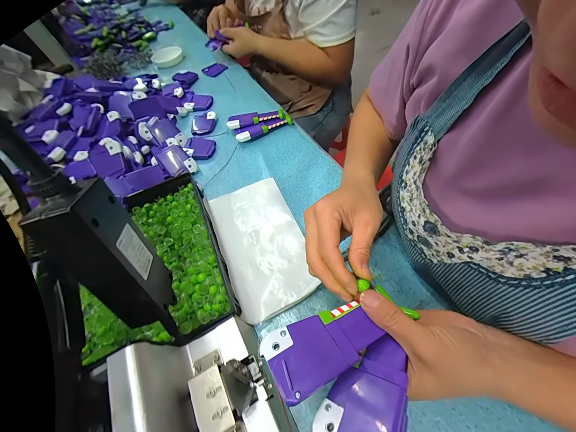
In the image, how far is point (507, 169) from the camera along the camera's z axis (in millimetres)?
176

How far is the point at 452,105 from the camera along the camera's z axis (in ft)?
0.666

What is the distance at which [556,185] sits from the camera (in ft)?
0.512

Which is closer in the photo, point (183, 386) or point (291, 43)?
point (183, 386)

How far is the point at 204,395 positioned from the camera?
188mm

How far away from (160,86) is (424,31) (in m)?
0.659

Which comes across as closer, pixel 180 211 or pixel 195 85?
pixel 180 211

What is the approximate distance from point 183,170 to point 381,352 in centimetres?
42.5

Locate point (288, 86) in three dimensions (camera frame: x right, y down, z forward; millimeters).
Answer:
(2, -438, 816)

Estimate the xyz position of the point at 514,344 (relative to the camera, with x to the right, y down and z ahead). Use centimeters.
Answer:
(18.2, 10.4, 19.4)

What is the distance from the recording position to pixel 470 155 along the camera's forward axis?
0.194 meters

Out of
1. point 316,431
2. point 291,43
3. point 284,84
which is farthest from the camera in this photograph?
point 284,84

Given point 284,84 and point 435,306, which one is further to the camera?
point 284,84

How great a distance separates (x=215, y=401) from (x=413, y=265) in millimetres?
272

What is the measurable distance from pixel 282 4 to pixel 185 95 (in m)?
0.333

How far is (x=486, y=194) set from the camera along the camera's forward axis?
192mm

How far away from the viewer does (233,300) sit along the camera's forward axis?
28.1cm

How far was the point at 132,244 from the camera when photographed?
0.189 m

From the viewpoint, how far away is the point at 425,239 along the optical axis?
0.227 metres

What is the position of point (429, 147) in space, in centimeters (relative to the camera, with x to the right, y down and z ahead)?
(13.1, -6.3, 22.4)

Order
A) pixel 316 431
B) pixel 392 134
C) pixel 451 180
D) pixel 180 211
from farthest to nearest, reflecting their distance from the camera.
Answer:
pixel 180 211, pixel 392 134, pixel 451 180, pixel 316 431

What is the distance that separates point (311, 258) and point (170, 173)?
0.362 m

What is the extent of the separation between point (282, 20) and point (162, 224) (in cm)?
59.4
